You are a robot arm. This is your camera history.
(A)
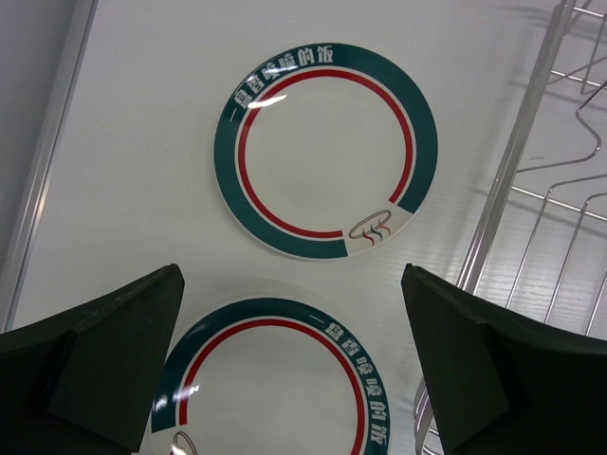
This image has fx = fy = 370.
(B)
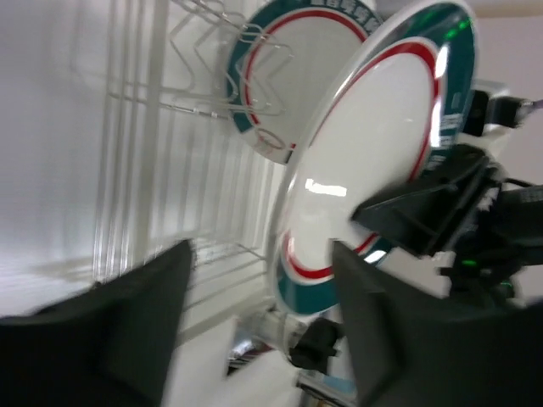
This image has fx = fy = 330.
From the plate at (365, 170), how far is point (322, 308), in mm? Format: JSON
{"answer_mm": 101}

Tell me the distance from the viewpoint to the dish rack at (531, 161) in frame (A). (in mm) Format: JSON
{"answer_mm": 326}

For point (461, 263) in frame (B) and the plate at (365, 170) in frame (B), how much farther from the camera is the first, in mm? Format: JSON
{"answer_mm": 110}

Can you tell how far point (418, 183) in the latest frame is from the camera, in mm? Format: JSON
{"answer_mm": 259}

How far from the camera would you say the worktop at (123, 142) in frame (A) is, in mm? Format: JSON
{"answer_mm": 370}

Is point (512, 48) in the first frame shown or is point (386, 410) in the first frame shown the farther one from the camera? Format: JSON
{"answer": "point (512, 48) in the first frame shown"}

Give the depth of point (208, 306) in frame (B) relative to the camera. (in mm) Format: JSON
{"answer_mm": 508}

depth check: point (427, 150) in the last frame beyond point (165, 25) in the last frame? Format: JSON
{"answer": false}

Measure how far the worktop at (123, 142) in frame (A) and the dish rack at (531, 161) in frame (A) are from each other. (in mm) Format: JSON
{"answer_mm": 386}

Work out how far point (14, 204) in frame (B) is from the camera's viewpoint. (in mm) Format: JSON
{"answer_mm": 262}

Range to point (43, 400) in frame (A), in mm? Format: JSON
{"answer_mm": 71}

